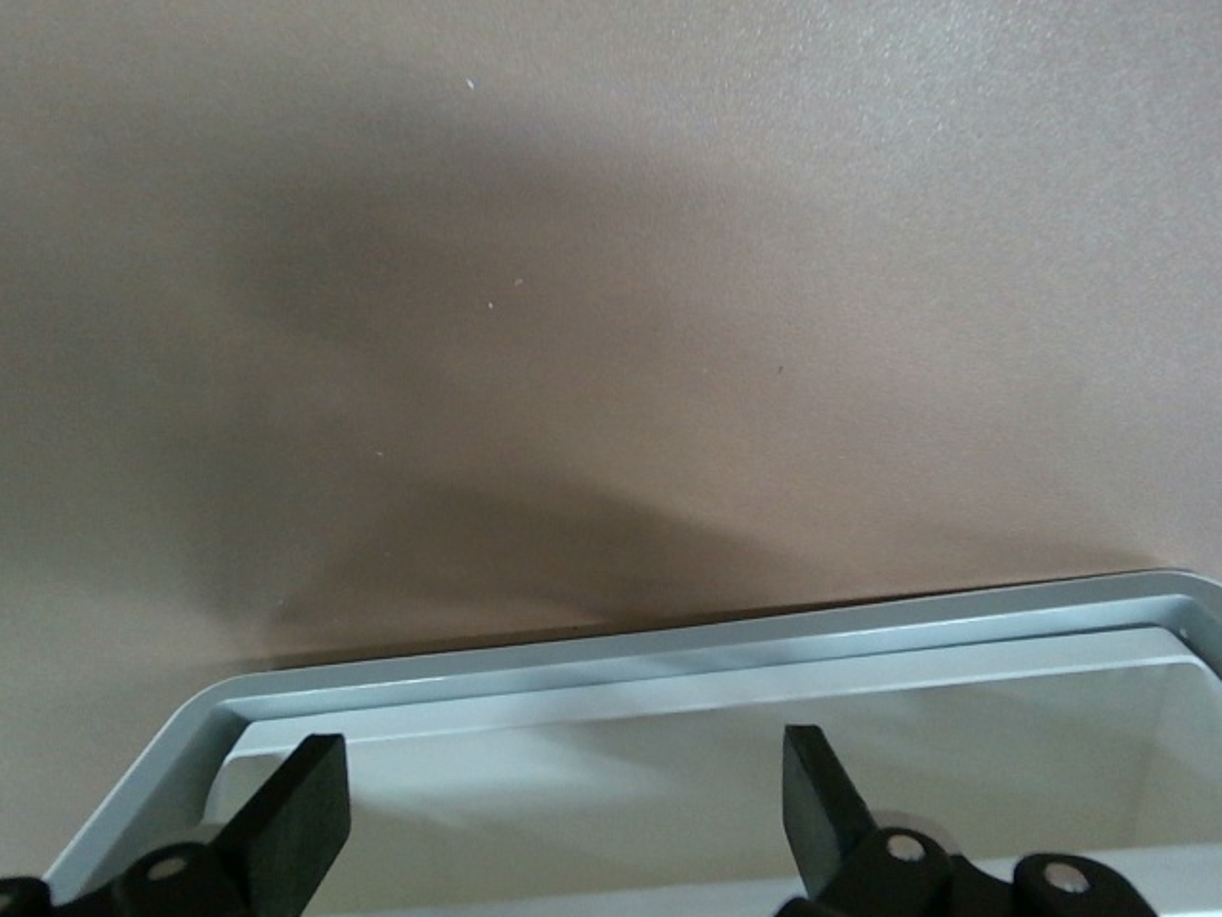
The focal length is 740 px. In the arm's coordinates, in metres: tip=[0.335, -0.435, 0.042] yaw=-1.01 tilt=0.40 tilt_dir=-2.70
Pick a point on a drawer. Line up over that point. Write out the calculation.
Drawer: pixel (669, 669)
Where the gripper would land: (587, 608)
Gap right in the picture ≈ 0.023 m
Gap up in the picture ≈ -0.006 m
Picture right, in the arm's axes = (cos(yaw), sin(yaw)) = (cos(-1.01), sin(-1.01)) = (0.532, -0.847)
Picture up, in the arm's axes = (-sin(yaw), cos(yaw)) = (0.847, 0.532)
Move = gap right × picture right + gap up × picture up = 0.023 × (0.532, -0.847) + (-0.006) × (0.847, 0.532) = (0.007, -0.023) m
Target = tip + move = (0.335, -0.435) + (0.007, -0.023) = (0.342, -0.458) m
Distance to move = √(0.007² + (-0.023)²) = 0.024 m
Lined up to begin with (within 0.02 m)? 0.024 ≥ 0.02, so no
